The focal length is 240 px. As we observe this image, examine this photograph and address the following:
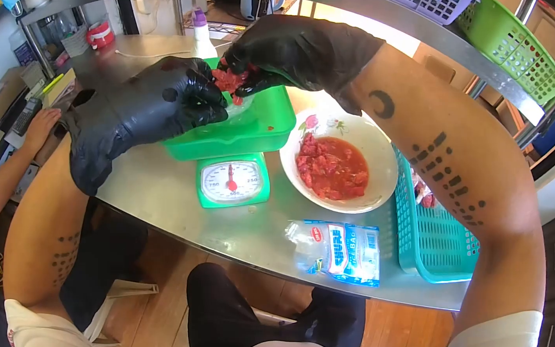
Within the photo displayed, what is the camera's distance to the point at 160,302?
3.161ft

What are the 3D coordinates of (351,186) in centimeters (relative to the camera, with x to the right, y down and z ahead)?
(13.4, 2.3, 42.3)

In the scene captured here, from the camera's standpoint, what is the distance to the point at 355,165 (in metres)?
0.457

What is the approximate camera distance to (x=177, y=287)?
1.014m

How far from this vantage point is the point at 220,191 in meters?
0.385

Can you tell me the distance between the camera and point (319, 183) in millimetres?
425

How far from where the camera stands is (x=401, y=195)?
16.60 inches

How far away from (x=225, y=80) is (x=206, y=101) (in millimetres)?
47

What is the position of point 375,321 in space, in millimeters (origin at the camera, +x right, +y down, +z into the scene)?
(527, 757, 1006)

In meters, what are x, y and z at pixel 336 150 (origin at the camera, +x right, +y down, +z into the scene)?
(0.118, -0.047, 0.469)

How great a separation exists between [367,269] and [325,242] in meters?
0.101

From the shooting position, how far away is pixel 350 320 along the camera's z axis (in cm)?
50.0

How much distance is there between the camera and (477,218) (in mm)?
134

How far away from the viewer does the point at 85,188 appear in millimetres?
149
